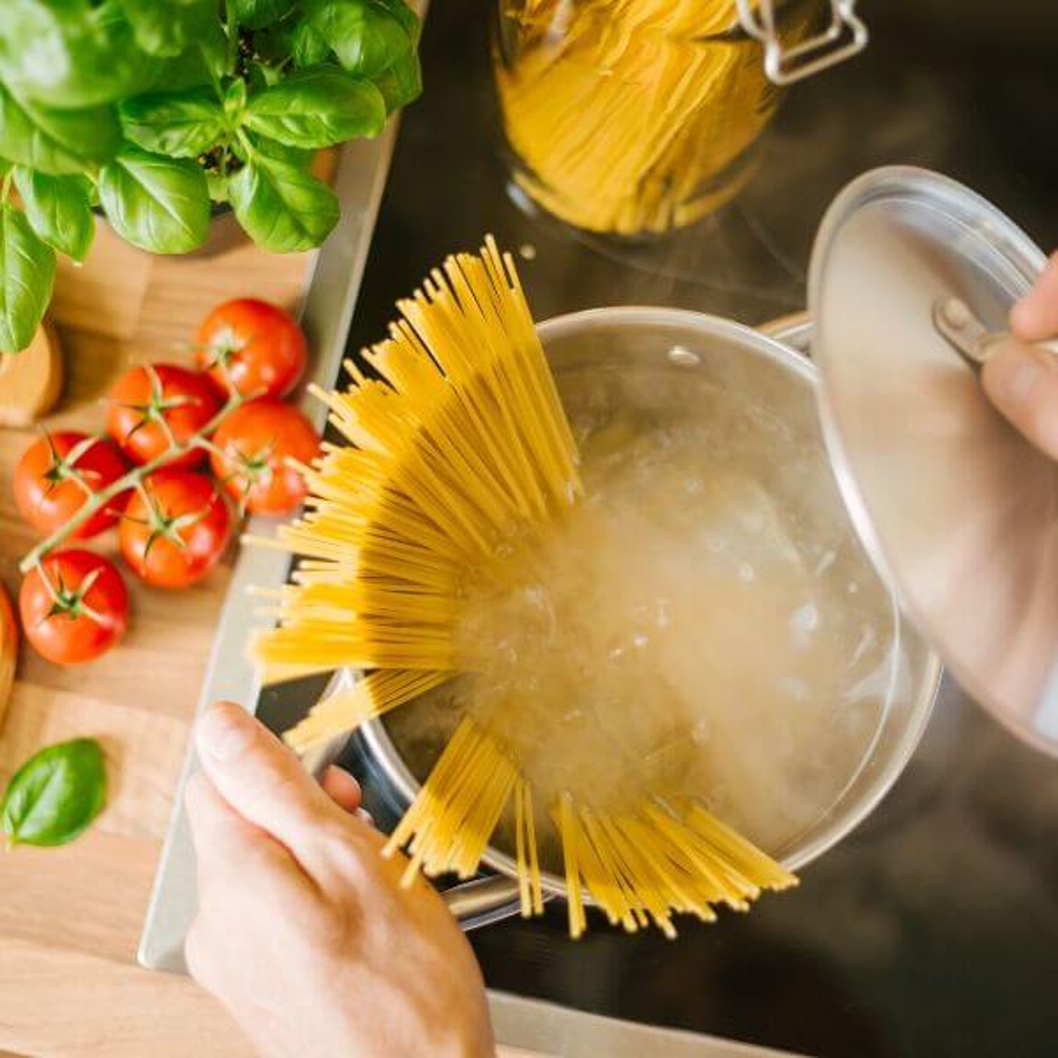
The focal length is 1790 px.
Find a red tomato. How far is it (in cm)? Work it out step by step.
Location: (265, 455)
Edges: (263, 399), (265, 514)
Apparent size = √((265 - 263)² + (514 - 399)²) = 115 px
Physical size ≈ 4.4 cm
Depth = focal length × physical size / apparent size = 1790 × 4.4 / 115 = 68.5 cm
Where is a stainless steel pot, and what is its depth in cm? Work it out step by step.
Location: (797, 397)
Edges: (565, 894), (723, 323)
Apparent size = √((723 - 565)² + (894 - 323)²) = 592 px
Physical size ≈ 20.9 cm
Depth = focal length × physical size / apparent size = 1790 × 20.9 / 592 = 63.2 cm
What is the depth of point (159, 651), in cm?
69.7
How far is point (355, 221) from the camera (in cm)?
71.0
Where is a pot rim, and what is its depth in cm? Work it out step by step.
Location: (928, 665)
Edges: (589, 898), (695, 311)
Apparent size = √((695 - 589)² + (898 - 311)²) = 596 px
Physical size ≈ 20.5 cm
Depth = focal length × physical size / apparent size = 1790 × 20.5 / 596 = 61.6 cm
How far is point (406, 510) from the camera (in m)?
0.607
